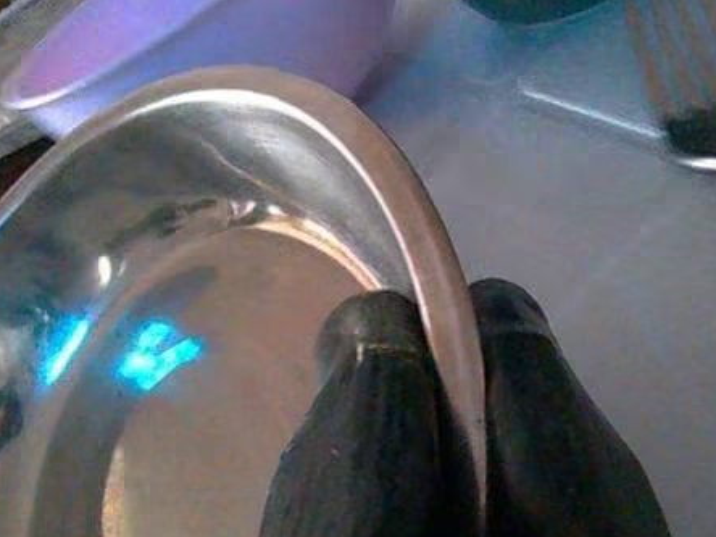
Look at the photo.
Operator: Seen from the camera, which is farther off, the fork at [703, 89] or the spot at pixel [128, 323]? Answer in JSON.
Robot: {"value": "spot at pixel [128, 323]"}
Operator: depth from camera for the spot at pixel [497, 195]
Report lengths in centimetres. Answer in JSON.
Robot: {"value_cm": 14.1}
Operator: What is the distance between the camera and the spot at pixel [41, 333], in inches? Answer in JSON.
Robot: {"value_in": 6.6}
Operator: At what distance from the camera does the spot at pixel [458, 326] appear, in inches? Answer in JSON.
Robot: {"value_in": 2.9}
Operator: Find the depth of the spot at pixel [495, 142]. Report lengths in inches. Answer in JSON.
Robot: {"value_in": 6.1}
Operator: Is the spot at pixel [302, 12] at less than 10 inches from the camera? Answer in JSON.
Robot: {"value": true}
